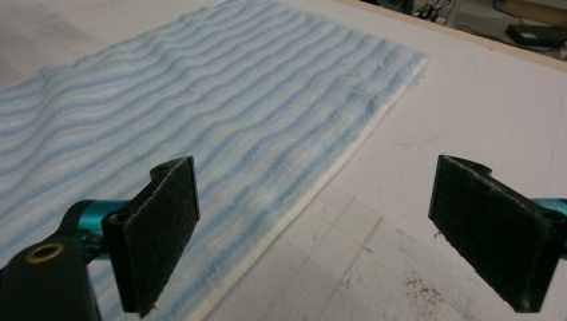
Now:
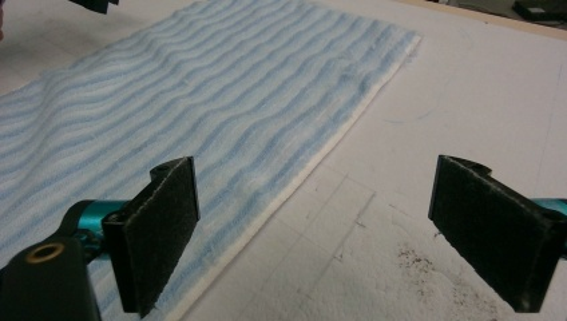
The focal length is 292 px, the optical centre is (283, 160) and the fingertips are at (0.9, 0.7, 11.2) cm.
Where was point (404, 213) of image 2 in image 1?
[411, 239]
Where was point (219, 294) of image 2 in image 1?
[223, 318]
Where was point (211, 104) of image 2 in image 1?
[218, 115]
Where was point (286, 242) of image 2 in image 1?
[293, 265]
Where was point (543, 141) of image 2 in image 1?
[547, 172]
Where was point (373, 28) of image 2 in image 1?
[381, 47]
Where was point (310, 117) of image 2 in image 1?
[318, 134]
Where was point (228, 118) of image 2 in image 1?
[235, 130]
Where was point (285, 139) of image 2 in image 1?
[293, 156]
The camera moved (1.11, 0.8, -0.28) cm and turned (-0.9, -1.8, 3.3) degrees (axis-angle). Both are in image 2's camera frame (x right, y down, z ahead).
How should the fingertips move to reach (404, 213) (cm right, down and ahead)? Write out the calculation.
Same point in image 1: (411, 239)
Lens distortion: small
Without the rotation = (411, 239) rotated by (0.9, 1.8, -3.3) degrees = (426, 227)
Disparity in x = 426 - 404 = 22 px
Pixels from centre = 426 - 283 = 143 px
Depth = (focal length * move right - pixels from centre * move ahead) / disparity = (292 * 1.11 - 143 * (-0.28)) / 22 = (324.12 - (-40.04)) / 22 = 364.16 / 22 = 16.6 cm
Right of the camera = (x - centre x) * depth / focal length = (404 - 283) * 16.6 / 292 = 6.9 cm
Down from the camera = (y - centre y) * depth / focal length = (213 - 160) * 16.6 / 292 = 3.0 cm
Offset = (right, down, depth) - fingertips = (6.9, 3.0, 16.6) - (0.9, 0.7, 11.2) = (6.0, 2.3, 5.4) cm
Between the fingers? no
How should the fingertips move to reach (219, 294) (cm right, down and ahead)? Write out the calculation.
Same point in image 1: (223, 318)
Lens distortion: small
Without the rotation = (223, 318) rotated by (0.9, 1.8, -3.3) degrees = (242, 314)
Disparity in x = 242 - 219 = 23 px
Pixels from centre = 242 - 283 = -41 px
Depth = (focal length * move right - pixels from centre * move ahead) / disparity = (292 * 1.11 - (-41) * (-0.28)) / 23 = (324.12 - 11.48) / 23 = 312.64 / 23 = 13.6 cm
Right of the camera = (x - centre x) * depth / focal length = (219 - 283) * 13.6 / 292 = -3.0 cm
Down from the camera = (y - centre y) * depth / focal length = (294 - 160) * 13.6 / 292 = 6.2 cm
Offset = (right, down, depth) - fingertips = (-3.0, 6.2, 13.6) - (0.9, 0.7, 11.2) = (-3.9, 5.5, 2.4) cm
Between the fingers? no
